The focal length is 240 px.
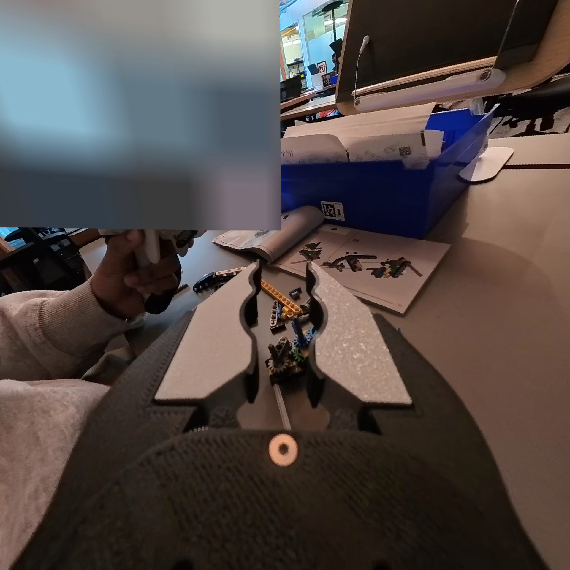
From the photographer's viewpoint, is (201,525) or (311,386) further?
(311,386)

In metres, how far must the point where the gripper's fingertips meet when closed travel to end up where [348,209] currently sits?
0.239

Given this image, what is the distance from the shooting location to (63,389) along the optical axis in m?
0.159

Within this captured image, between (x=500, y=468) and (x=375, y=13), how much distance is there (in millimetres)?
599

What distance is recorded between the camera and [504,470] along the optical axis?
13.3 cm

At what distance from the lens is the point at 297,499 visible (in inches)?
1.70

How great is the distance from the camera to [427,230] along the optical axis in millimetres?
302

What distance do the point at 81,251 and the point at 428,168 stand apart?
792mm

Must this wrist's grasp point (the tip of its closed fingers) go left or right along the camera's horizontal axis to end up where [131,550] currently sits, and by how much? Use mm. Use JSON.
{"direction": "left", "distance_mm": 24}

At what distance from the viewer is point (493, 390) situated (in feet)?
0.534

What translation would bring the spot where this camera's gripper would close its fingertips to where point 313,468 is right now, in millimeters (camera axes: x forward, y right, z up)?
(-105, 6, -51)

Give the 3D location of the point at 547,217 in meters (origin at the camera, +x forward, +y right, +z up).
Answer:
(0.281, 0.308, 0.080)

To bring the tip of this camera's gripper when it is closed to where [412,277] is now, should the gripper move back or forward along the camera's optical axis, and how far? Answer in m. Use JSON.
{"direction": "forward", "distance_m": 0.105}

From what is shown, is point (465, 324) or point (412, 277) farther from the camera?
point (412, 277)

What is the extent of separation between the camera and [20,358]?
0.258m

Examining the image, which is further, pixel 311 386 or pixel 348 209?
pixel 348 209

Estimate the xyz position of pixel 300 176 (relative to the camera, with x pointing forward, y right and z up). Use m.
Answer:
(0.367, 0.024, 0.167)

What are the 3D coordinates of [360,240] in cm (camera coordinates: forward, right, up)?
(33.9, 10.7, 6.4)

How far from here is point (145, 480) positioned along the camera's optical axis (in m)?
0.045

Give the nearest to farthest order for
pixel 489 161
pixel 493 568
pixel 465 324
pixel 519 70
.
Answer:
pixel 493 568 → pixel 465 324 → pixel 519 70 → pixel 489 161

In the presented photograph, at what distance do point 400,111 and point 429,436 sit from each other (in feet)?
0.959

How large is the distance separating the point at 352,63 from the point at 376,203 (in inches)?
12.49

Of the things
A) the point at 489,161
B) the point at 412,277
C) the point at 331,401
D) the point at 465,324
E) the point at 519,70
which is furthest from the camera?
the point at 489,161

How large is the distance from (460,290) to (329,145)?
8.71 inches

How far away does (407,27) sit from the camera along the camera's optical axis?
356mm

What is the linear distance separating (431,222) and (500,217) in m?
0.086

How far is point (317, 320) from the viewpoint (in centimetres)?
10.4
